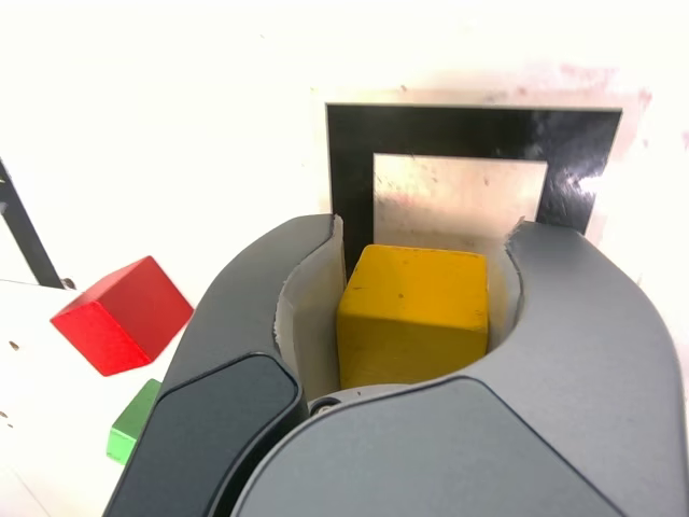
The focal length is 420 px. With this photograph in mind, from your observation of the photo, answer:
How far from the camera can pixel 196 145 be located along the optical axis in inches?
6.92

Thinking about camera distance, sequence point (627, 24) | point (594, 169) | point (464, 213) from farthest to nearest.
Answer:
point (464, 213), point (594, 169), point (627, 24)

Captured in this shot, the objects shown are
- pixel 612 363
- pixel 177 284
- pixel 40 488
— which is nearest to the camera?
pixel 612 363

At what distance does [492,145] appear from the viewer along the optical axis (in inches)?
5.76

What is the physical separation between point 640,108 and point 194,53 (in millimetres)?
153

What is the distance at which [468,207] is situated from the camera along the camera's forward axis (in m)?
0.160

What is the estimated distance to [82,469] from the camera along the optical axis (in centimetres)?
38.9

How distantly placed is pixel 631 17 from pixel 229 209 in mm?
157

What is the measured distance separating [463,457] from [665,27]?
0.135 metres

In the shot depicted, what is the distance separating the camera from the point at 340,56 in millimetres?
143

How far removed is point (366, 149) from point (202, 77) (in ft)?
0.224

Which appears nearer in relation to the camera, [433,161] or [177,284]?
[433,161]

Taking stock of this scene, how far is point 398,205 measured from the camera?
16.7 cm

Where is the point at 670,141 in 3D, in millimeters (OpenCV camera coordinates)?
(104, -37, 132)

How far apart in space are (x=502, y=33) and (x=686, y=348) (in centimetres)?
14.4

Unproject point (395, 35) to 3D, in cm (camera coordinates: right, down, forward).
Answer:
(1.7, -7.3, 13.6)

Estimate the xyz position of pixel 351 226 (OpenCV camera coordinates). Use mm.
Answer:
(4, -14, 178)

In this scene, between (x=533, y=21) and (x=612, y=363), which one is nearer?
(x=612, y=363)

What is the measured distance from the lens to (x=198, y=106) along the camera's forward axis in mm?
166

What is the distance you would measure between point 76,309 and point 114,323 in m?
0.019

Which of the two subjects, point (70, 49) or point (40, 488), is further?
point (40, 488)

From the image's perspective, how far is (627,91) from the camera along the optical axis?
0.128m

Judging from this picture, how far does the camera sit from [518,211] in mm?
156
